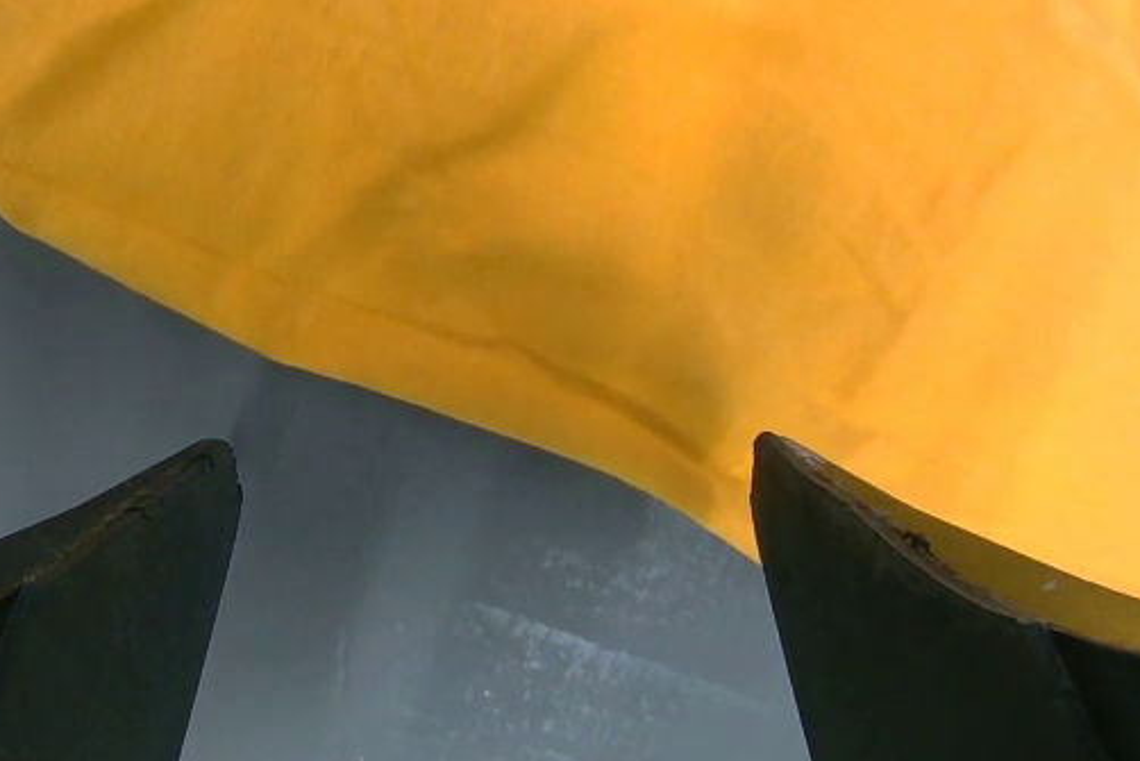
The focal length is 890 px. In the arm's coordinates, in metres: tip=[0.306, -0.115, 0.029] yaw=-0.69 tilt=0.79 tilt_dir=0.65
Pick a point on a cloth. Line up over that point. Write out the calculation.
Cloth: at (632, 135)
Where the gripper would land: (471, 441)
Gap right in the picture ~ 0.028 m
Gap up in the picture ~ 0.056 m
Picture right, in the arm's axes = (cos(yaw), sin(yaw)) = (cos(-0.69), sin(-0.69)) = (0.771, -0.637)
Picture up, in the arm's axes = (-sin(yaw), cos(yaw)) = (0.637, 0.771)
Move = gap right * picture right + gap up * picture up = 0.028 * (0.771, -0.637) + 0.056 * (0.637, 0.771) = (0.057, 0.025) m
Goal = tip + move = (0.306, -0.115) + (0.057, 0.025) = (0.363, -0.090) m
Distance to move = sqrt(0.057**2 + 0.025**2) = 0.062 m
Lined up to begin with (within 0.02 m)? 0.062 >= 0.02, so no
